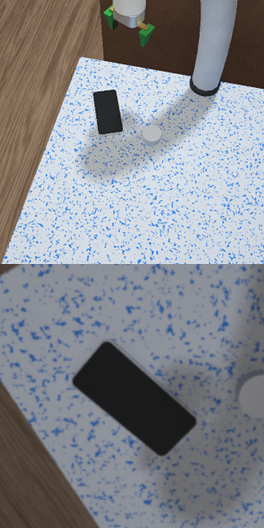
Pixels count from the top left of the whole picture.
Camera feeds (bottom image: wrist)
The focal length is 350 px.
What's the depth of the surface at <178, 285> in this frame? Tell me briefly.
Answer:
I'd estimate 0.390 m.
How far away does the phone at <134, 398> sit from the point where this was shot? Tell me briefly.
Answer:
Approximately 0.421 m.
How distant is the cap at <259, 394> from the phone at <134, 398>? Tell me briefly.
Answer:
About 0.145 m.
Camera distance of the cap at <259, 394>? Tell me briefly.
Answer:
Roughly 0.386 m from the viewpoint.
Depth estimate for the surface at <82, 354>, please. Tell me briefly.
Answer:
Approximately 0.423 m.
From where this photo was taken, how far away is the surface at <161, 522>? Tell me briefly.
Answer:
Close to 0.475 m.
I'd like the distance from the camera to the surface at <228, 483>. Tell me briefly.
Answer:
0.448 m, roughly.
